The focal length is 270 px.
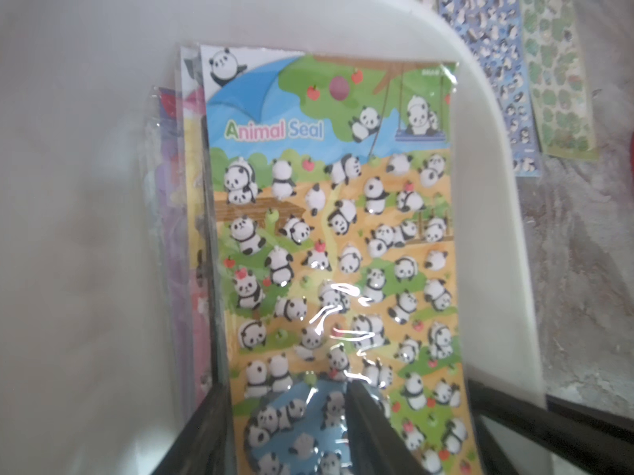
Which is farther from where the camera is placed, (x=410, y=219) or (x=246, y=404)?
(x=410, y=219)

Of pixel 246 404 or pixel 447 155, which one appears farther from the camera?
pixel 447 155

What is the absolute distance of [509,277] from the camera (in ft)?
0.356

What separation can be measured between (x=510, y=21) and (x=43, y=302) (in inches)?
14.04

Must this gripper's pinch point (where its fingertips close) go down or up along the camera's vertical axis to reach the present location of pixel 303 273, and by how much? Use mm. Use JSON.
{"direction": "up", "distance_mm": 40}

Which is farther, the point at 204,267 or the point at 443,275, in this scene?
the point at 443,275

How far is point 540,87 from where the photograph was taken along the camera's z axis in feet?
0.831

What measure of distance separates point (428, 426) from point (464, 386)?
0.069 feet

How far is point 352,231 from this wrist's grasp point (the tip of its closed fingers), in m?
0.058

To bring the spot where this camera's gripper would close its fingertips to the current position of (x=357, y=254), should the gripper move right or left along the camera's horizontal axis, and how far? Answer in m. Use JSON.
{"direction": "right", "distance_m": 0.024}

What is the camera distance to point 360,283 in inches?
3.85

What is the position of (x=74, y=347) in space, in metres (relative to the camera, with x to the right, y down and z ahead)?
(-0.093, 0.040, 0.092)

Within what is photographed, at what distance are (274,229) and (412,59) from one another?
8.2 cm

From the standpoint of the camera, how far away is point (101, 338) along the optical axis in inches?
3.78

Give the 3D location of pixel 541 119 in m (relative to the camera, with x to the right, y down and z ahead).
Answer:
(0.188, -0.093, 0.250)

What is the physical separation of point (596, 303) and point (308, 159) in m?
0.315

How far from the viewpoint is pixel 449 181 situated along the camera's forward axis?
11.0cm

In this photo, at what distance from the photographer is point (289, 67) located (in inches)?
3.65

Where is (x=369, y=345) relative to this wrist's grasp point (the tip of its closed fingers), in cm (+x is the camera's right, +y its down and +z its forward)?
(2.8, -1.6, 0.3)

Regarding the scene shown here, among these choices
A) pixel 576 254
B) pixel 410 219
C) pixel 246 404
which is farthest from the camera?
pixel 576 254

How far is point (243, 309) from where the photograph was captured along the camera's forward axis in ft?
0.277

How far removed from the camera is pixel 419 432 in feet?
0.331

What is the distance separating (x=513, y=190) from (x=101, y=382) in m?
0.173

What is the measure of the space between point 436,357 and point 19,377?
6.05 inches

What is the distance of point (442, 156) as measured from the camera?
10.8 centimetres

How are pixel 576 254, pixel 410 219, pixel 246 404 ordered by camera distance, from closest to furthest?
pixel 246 404
pixel 410 219
pixel 576 254

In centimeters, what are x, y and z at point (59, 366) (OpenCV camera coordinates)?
(-9.7, 4.6, 8.9)
